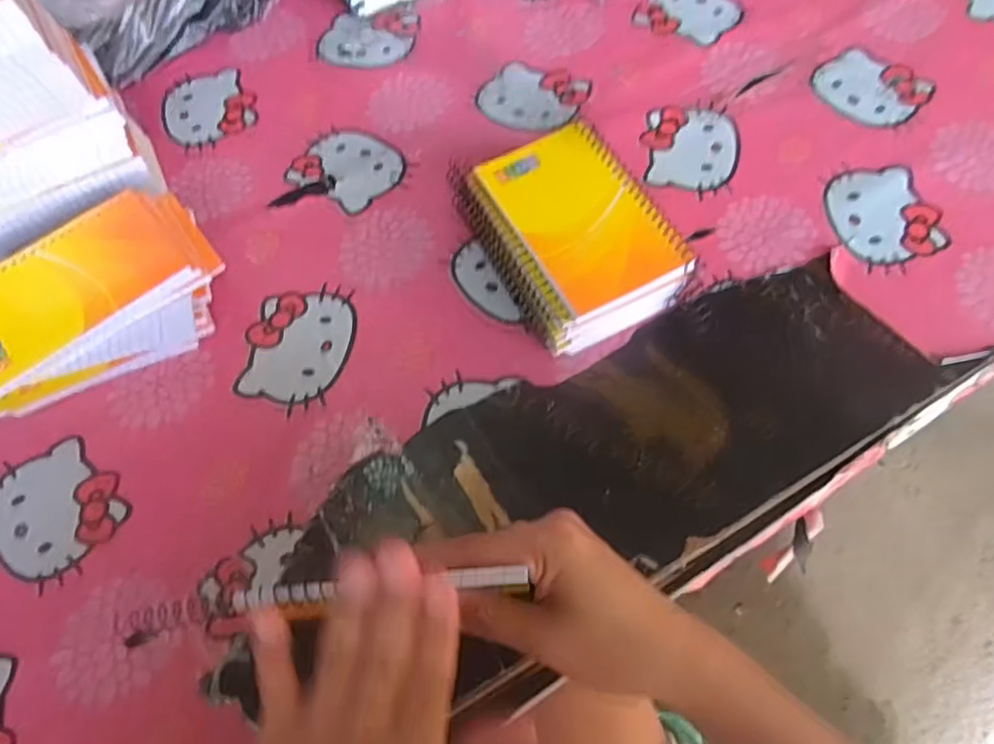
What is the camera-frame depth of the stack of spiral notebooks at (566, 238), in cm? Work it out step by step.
Opposite edges: (519, 146), (635, 326)
True size across the line of sight ≈ 13.6 cm
Size in pixels = √((635 − 519)² + (326 − 146)²) = 214 px
Focal length ≈ 700 px
Depth = focal length × true size / size in pixels = 700 × 13.6 / 214 = 44.5 cm
